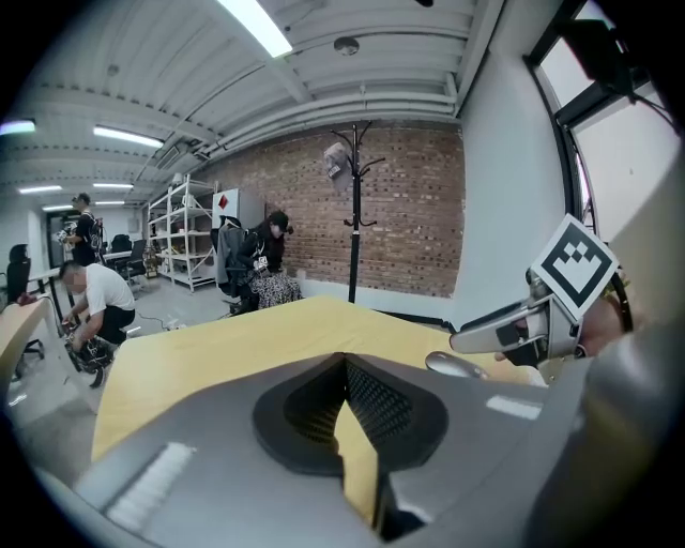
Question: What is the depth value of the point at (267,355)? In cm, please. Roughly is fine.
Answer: 26

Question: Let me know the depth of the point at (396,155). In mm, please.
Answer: 1602

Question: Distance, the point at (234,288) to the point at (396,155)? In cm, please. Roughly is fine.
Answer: 229

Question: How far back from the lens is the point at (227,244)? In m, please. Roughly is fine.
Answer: 1.40

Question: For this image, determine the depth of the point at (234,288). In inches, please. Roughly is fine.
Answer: 55

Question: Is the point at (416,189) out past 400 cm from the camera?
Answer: no

